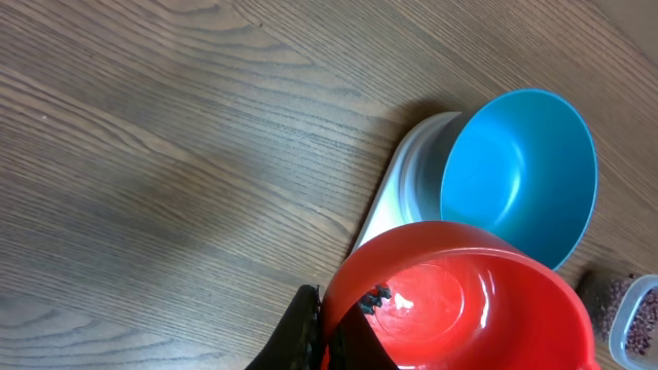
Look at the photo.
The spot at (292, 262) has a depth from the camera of 325 millimeters.
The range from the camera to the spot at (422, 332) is 108 millimeters.
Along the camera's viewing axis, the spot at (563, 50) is 405 millimeters out.
